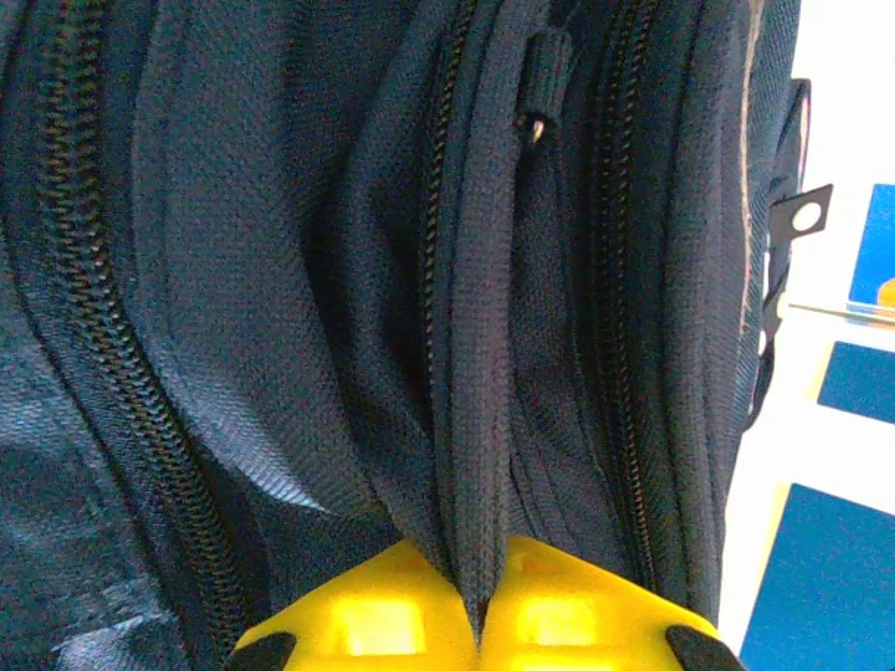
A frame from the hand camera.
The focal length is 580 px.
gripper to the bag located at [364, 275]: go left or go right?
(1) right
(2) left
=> 2
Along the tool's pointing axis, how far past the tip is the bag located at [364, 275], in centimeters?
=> 0.9 centimeters.
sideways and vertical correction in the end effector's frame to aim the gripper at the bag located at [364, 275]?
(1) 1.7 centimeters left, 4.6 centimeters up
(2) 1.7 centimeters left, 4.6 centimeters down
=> 1
